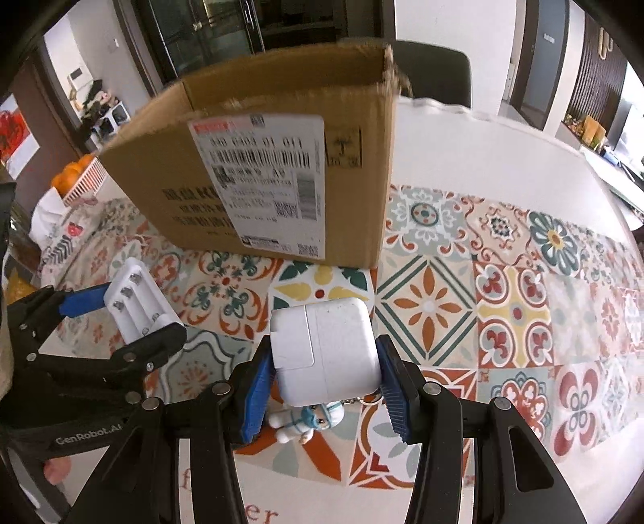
Of the white power adapter @ column 325, row 357 and the small astronaut figurine keychain @ column 294, row 423, which lies nearer to the camera?
=> Looks like the white power adapter.
Planning a pinch grasp: is the white power adapter @ column 325, row 357 narrower than the 9.4 cm finger gap? Answer yes or no.
=> yes
Checking: how far is the cardboard box @ column 238, row 133 from my camera right now?
=> Around 10.4 cm.
